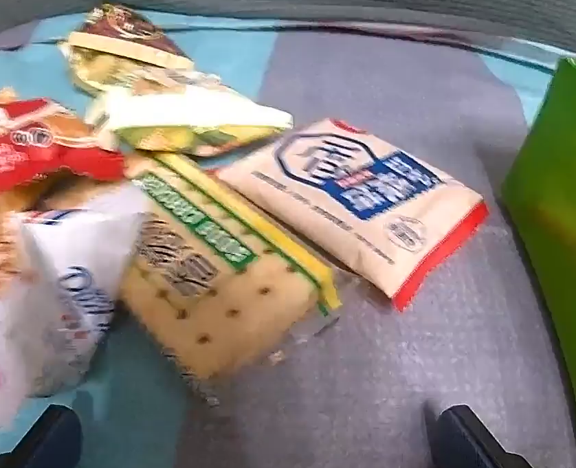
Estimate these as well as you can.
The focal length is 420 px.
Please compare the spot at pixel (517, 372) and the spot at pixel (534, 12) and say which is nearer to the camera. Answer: The spot at pixel (517, 372), it seems.
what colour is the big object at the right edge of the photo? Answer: bright green
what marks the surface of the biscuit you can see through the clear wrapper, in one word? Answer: holes
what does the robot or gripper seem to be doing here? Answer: it seems to be picking up or sorting small wrapped snacks.
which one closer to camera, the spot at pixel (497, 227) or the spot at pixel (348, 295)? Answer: The closer one is the spot at pixel (348, 295).
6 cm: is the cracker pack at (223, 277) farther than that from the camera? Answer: Yes.
